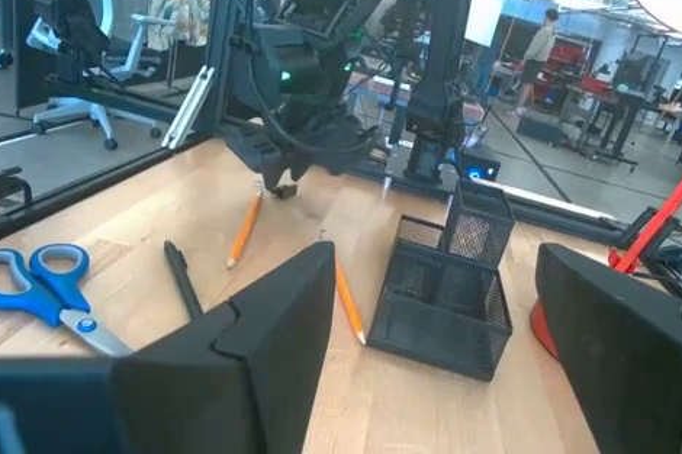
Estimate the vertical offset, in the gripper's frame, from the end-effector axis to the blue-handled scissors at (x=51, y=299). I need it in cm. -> 13.8 down
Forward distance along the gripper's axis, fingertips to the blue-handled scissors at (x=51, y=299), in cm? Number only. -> 19.3
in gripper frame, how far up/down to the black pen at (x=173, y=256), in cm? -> 15.1 down
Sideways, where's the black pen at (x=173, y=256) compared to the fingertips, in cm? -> 20.2 to the left
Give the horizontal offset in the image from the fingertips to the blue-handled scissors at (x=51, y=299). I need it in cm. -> 25.2 to the left
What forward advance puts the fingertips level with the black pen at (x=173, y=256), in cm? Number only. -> 28.2
